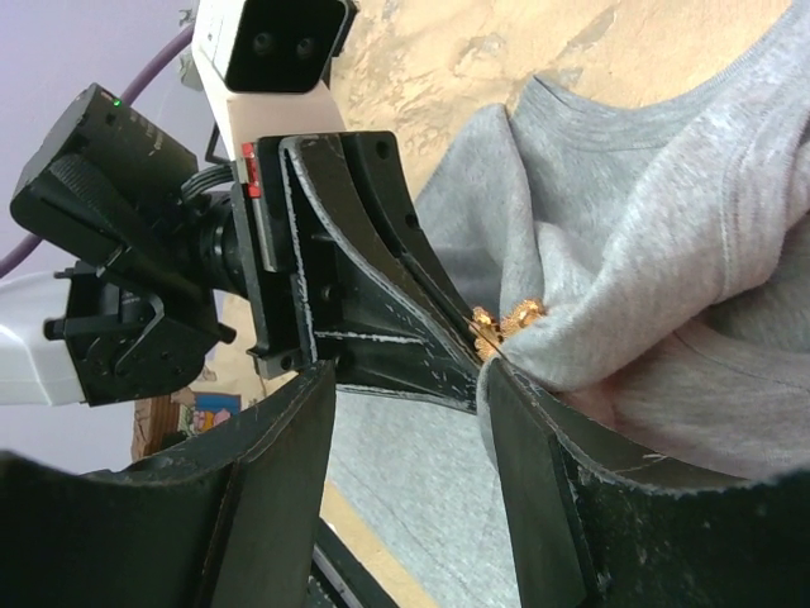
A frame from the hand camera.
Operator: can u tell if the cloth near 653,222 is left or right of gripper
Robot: right
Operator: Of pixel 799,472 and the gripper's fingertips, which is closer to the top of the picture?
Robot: the gripper's fingertips
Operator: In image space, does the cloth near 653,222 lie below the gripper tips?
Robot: no
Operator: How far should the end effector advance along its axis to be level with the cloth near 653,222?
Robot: 1.0 inches
